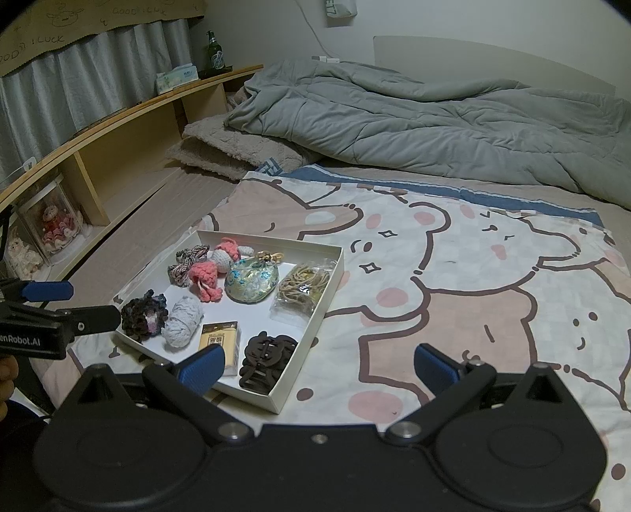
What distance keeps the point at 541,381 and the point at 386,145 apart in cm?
80.2

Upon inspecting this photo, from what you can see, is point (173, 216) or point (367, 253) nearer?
point (367, 253)

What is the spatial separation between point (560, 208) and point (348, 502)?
2.637 ft

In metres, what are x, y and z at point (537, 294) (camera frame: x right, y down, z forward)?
(0.352, 0.034, 0.385)

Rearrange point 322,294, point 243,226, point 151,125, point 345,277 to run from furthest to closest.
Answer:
1. point 151,125
2. point 243,226
3. point 345,277
4. point 322,294

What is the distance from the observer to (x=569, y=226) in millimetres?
475

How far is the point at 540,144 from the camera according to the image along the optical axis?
61.2 cm

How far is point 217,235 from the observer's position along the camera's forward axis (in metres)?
0.55

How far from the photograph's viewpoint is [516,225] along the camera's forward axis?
51.1cm

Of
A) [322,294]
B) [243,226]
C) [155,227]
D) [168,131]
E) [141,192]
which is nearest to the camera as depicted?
[322,294]

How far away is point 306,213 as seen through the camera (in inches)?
25.20

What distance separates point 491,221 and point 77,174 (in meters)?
1.04

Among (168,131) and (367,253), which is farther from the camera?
(168,131)

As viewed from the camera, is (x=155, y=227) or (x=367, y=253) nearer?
(x=367, y=253)

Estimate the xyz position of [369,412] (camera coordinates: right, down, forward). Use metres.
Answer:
(0.053, 0.156, 0.302)

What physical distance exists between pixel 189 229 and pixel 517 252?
2.246 feet

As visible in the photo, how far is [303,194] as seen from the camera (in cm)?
68.4

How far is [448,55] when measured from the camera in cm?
87.6

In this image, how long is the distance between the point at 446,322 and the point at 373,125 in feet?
2.06

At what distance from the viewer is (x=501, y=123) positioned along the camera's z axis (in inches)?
28.22

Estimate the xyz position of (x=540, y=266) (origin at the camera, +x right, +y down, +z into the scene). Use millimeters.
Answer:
(398, -15, 428)

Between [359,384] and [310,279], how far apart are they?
0.17 metres

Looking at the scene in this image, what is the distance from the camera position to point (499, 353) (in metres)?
0.33
